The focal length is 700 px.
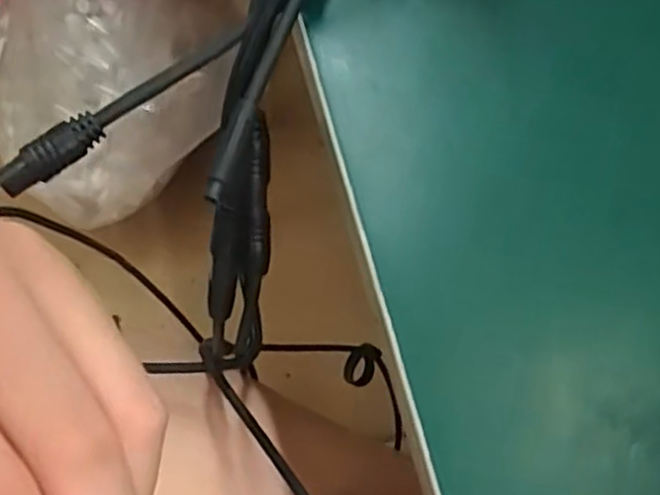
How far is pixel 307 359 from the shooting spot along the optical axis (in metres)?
0.588

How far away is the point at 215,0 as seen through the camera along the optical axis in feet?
2.980

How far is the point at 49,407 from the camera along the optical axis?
12.6cm

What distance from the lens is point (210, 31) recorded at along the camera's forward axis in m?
0.949

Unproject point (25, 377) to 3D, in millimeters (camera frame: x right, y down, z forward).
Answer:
(-55, 24, 127)

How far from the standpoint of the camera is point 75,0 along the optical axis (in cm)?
100.4

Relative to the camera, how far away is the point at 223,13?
0.917 m

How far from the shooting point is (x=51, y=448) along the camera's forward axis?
4.81 inches

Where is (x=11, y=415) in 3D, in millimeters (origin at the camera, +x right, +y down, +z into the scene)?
(-56, 30, 122)

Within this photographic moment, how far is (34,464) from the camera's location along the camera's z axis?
119 millimetres

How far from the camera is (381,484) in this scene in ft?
1.192
